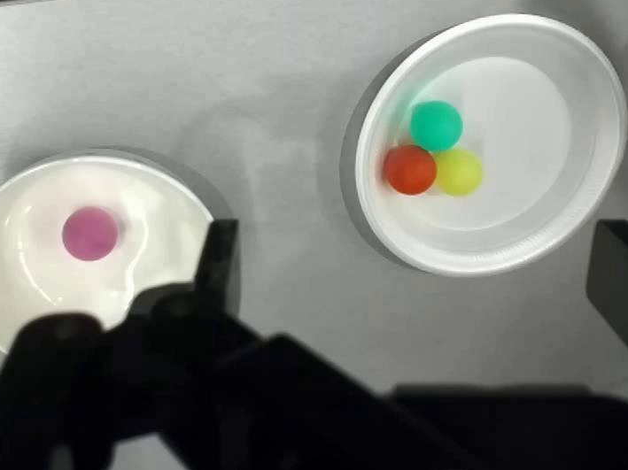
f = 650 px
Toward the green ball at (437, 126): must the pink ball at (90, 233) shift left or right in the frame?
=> Right
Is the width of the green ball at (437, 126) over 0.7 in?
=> Yep
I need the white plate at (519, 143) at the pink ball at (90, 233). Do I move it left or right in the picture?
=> Left
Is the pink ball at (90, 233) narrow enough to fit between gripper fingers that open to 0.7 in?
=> Nope
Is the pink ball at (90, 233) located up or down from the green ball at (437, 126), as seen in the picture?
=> Down
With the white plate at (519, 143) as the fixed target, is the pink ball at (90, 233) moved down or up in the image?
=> Up
